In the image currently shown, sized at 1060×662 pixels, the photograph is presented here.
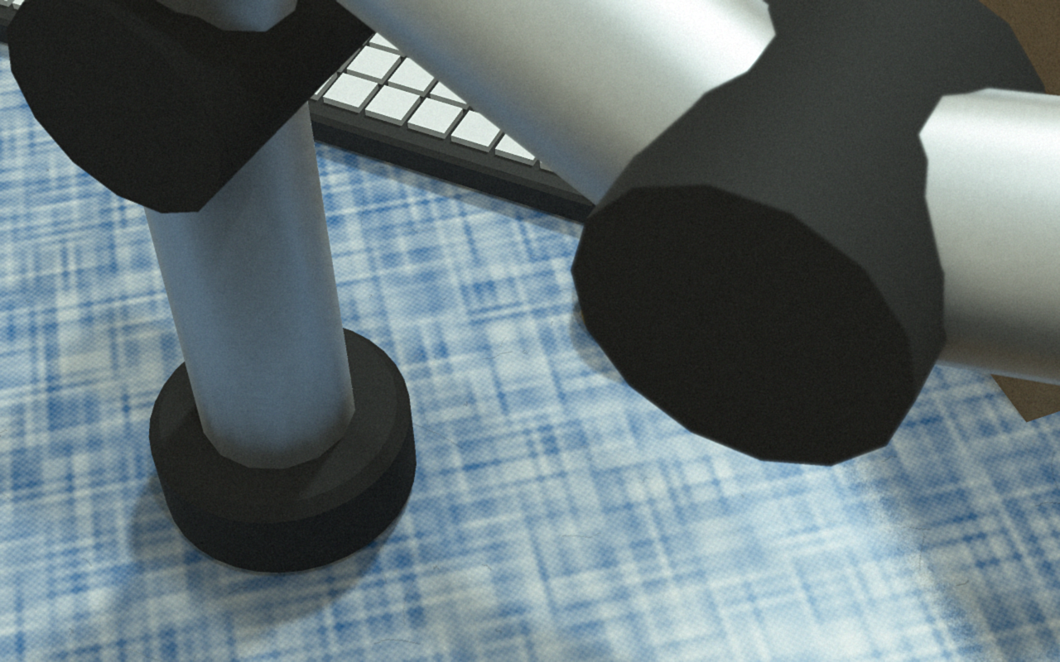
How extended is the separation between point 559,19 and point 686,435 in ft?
0.944

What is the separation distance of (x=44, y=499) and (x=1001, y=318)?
373 mm

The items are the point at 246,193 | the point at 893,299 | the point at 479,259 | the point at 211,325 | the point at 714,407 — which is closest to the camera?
the point at 893,299

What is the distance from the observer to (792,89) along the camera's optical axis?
0.909ft

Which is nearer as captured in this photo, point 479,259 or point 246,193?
point 246,193

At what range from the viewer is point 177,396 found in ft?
1.757

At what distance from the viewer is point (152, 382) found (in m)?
0.586

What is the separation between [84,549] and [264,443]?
0.263 feet

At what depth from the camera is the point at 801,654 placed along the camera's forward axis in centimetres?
50.8

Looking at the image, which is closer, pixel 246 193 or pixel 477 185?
pixel 246 193

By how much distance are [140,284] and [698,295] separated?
1.242 ft

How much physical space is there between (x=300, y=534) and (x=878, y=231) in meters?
0.291

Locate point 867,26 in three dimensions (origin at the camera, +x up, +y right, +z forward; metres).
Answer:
(0.053, 0.058, 0.288)

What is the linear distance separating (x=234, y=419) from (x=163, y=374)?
3.89 inches

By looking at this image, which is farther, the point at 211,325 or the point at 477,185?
the point at 477,185

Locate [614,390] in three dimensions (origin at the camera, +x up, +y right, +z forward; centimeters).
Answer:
(-2.1, 2.9, 57.9)

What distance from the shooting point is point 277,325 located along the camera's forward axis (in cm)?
47.0

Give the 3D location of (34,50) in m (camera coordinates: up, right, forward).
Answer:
(0.067, -0.119, 0.400)

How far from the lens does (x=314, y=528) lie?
0.513m

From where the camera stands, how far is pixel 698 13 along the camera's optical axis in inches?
11.55

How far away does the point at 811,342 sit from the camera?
27.5 cm

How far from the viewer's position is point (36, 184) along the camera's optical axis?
2.152ft

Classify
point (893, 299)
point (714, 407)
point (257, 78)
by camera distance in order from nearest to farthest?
1. point (893, 299)
2. point (714, 407)
3. point (257, 78)
